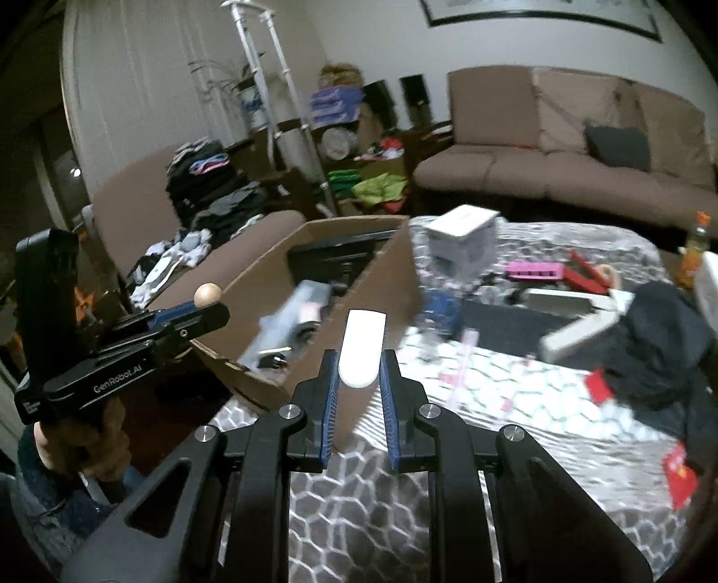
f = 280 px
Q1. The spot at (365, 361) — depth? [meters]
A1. The spot at (365, 361) sits about 0.118 m away.

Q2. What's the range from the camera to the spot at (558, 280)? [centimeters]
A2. That's 37.5 cm.

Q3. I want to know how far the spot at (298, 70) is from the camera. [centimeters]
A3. Maybe 149.6 cm.

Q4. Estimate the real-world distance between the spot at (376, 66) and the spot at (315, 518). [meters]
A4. Roughly 2.318 m.

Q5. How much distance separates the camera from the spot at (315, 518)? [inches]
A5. Looks like 8.6 in.

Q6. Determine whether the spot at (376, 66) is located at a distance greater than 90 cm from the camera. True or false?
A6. true

